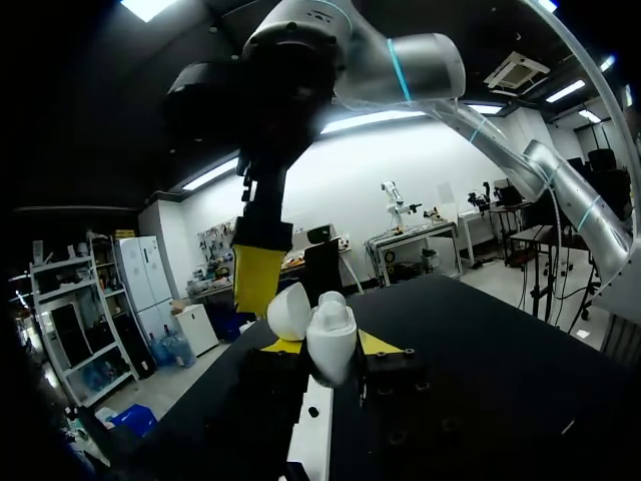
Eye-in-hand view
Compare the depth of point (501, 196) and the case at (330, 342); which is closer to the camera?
the case at (330, 342)
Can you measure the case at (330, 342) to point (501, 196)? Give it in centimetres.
304.3 centimetres
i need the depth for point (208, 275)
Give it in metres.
3.190 metres
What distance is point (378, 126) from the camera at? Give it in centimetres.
293.6 centimetres
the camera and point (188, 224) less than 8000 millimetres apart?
yes
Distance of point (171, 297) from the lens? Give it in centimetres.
269.4 centimetres
